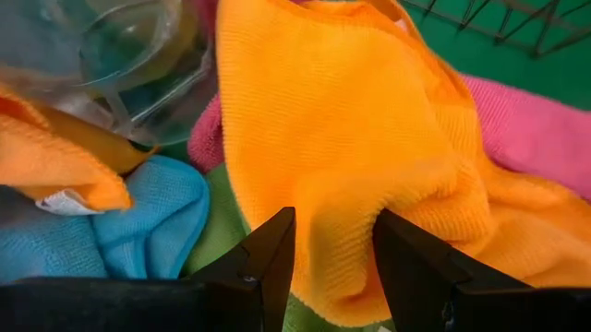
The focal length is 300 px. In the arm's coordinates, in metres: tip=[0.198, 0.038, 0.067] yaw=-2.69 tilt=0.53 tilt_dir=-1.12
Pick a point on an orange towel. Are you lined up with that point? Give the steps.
Orange towel: pixel (342, 166)
Going straight down, the gripper lands at: (325, 221)
Error right in the image ≈ 0.008 m
Error up in the image ≈ 0.022 m
Image right, in the arm's axes = (cos(yaw), sin(yaw)) = (cos(-2.69), sin(-2.69)) = (-0.900, -0.436)
Image up, in the arm's axes = (-sin(yaw), cos(yaw)) = (0.436, -0.900)
Move = error right × image right + error up × image up = 0.008 × (-0.900, -0.436) + 0.022 × (0.436, -0.900) = (0.002, -0.023) m
Goal = tip + move = (0.198, 0.038) + (0.002, -0.023) = (0.200, 0.015) m
Distance to move = √(0.002² + (-0.023)²) = 0.023 m
Lined up (within 0.02 m)? 0.023 ≥ 0.02, so no
